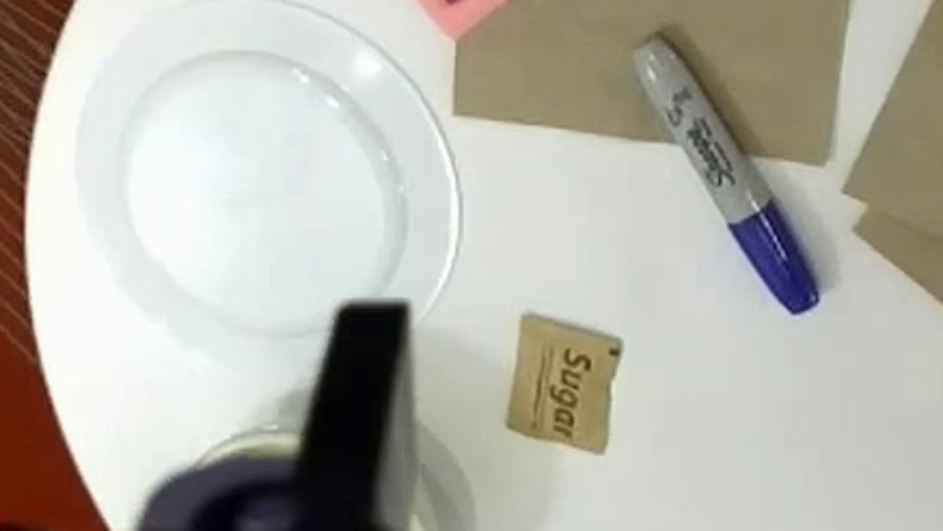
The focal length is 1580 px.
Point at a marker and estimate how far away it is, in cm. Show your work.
Pixel: (672, 87)
Opposite edges: (644, 41), (811, 308)
Size in pixels = √((811 − 644)² + (308 − 41)²) = 315 px
Real size ≈ 14.0 cm
Distance from the camera = focal length × real size ÷ size in pixels = 1580 × 14.0 ÷ 315 = 70.2 cm
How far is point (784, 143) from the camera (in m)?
0.67
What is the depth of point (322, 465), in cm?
12.5
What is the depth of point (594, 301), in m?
0.72
